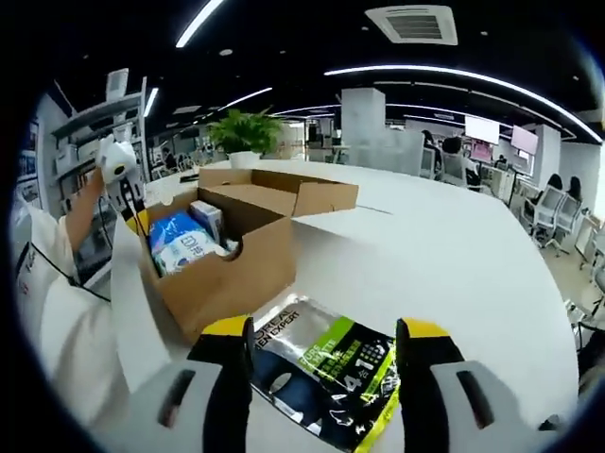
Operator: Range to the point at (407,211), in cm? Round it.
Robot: Roughly 47 centimetres
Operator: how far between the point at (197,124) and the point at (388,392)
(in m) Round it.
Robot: Roughly 6.41 metres
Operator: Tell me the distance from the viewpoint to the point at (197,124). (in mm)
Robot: Roughly 4357 millimetres
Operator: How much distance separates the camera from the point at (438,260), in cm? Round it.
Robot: Roughly 28 centimetres
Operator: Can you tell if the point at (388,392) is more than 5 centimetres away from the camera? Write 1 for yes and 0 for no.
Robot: 1
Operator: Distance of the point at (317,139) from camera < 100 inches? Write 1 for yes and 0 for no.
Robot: 0
